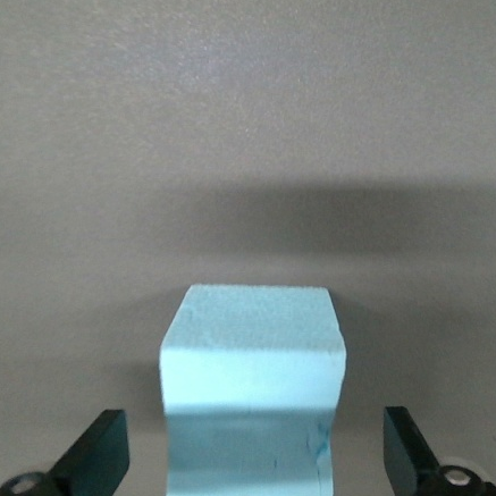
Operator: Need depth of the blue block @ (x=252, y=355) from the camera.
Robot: Close to 129 millimeters.
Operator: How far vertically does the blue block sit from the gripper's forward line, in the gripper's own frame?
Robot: Shift 40 millimeters up to line up.
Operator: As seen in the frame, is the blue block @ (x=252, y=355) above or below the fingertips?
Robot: In the frame, the blue block @ (x=252, y=355) is above the fingertips.
